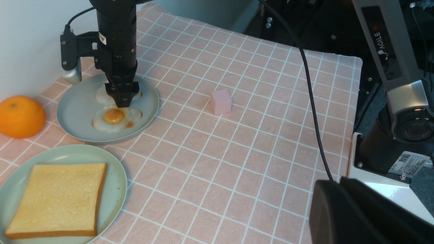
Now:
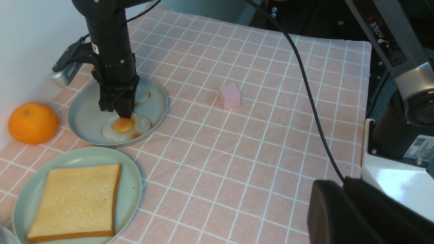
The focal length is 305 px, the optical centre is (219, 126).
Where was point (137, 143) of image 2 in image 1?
[125, 142]
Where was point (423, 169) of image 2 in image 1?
[407, 185]
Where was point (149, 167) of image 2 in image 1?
[136, 168]
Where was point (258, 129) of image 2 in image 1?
[247, 136]
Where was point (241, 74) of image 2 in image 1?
[234, 81]
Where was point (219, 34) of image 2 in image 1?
[214, 40]
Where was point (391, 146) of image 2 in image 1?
[377, 160]
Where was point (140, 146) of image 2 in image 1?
[128, 147]
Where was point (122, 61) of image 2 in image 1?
moved
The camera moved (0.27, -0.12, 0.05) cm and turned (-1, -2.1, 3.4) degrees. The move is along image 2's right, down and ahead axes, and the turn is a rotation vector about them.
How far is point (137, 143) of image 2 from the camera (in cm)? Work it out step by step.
Match in image 1: (125, 142)
Lens distortion: small
With the camera's turn undone = (125, 142) rotated by (1, 2.1, -3.4) degrees = (138, 142)
Shift in x = 138 − 137 = 1 px, too small to triangulate
Estimated depth ≈ 58.1 cm
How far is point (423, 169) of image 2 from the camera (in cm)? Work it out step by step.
Match in image 1: (407, 185)
Lens distortion: small
With the camera's turn undone = (407, 185) rotated by (1, 2.1, -3.4) degrees = (425, 169)
Shift in x = 425 − 423 = 2 px, too small to triangulate
Estimated depth ≈ 50.5 cm
